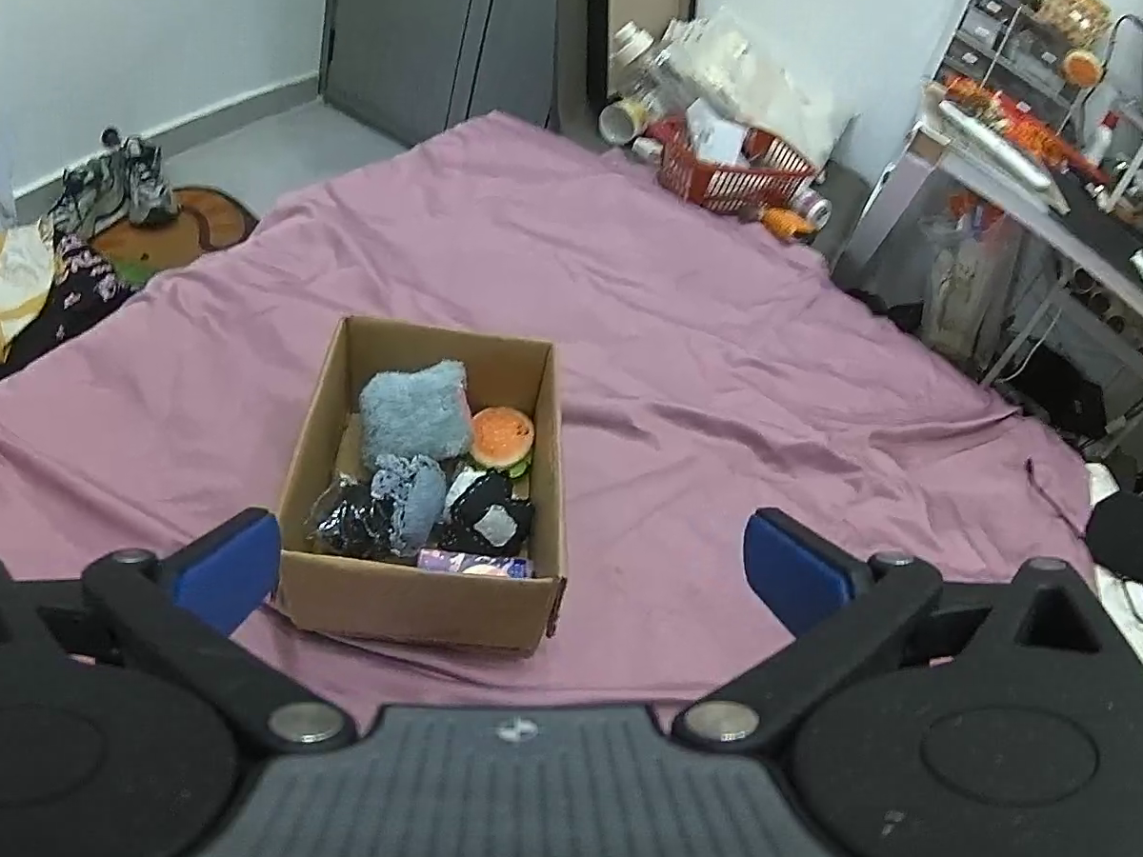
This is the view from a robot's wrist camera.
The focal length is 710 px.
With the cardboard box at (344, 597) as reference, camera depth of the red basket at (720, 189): farther.
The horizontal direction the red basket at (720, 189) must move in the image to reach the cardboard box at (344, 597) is left.
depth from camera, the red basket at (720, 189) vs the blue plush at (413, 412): farther
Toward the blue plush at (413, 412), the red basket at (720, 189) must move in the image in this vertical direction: down.
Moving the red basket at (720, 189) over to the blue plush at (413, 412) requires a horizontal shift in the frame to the left.
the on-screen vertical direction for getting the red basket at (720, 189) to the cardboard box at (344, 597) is down
